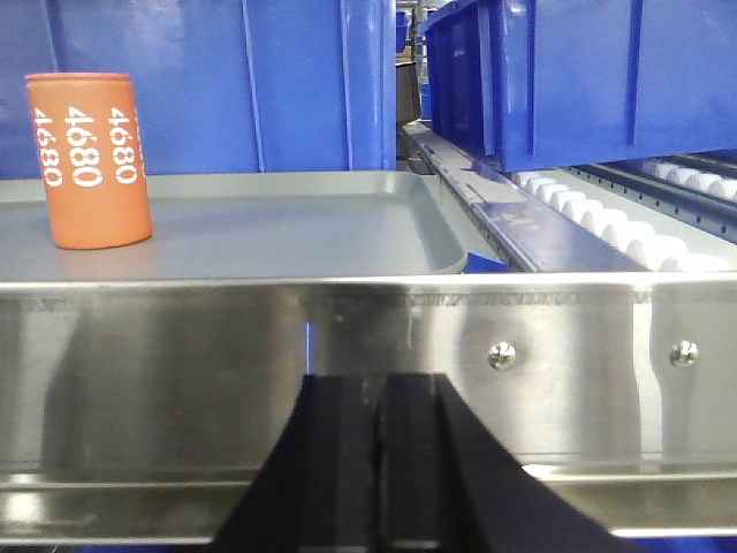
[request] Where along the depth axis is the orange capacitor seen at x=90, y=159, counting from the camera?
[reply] 10.6 inches.
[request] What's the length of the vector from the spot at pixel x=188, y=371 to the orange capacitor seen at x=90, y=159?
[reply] 5.5 inches.
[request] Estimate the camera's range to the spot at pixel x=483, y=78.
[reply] 22.4 inches.
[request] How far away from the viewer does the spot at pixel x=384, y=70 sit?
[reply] 16.4 inches.
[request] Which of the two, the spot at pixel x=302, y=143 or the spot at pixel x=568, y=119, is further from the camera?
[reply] The spot at pixel x=568, y=119.
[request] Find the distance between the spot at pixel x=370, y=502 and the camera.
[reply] 2.9 inches.
